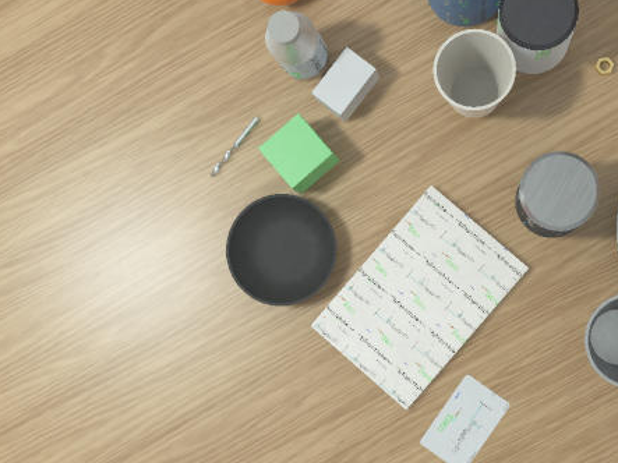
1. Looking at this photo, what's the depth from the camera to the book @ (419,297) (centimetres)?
105.0 centimeters.
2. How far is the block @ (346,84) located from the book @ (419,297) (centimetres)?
Around 22.8 centimeters, point to point.
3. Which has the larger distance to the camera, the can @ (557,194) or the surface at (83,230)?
It's the surface at (83,230).
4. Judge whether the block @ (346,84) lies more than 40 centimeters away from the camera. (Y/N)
Y
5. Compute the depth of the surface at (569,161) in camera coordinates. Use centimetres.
About 93.6 centimeters from the camera.
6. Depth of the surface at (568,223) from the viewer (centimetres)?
Somewhere near 93.2 centimeters.
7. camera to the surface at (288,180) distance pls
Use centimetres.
Roughly 103.5 centimeters from the viewpoint.
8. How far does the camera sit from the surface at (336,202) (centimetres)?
Estimated at 108.0 centimeters.
